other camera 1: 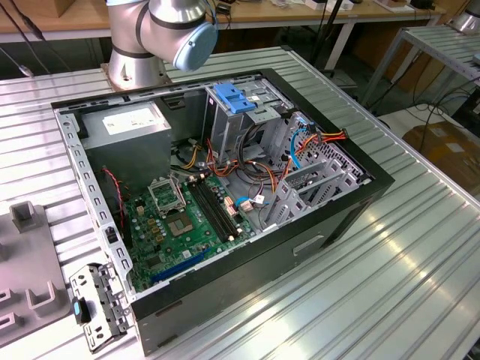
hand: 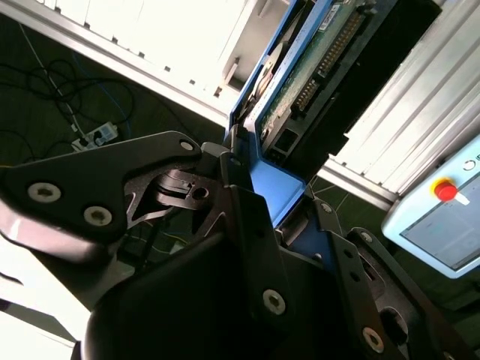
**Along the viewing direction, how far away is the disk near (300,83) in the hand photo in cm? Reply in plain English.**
Somewhere near 12.8 cm.

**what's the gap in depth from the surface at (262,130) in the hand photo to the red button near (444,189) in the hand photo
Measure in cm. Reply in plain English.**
Looks like 30.8 cm.

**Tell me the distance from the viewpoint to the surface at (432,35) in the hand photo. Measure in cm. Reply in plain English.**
I'd estimate 39.8 cm.

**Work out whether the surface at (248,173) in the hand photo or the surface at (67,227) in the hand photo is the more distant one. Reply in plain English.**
It's the surface at (248,173) in the hand photo.

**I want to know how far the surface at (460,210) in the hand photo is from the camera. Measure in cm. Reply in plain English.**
Close to 49.7 cm.

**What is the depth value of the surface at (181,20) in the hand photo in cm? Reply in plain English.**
About 39.6 cm from the camera.

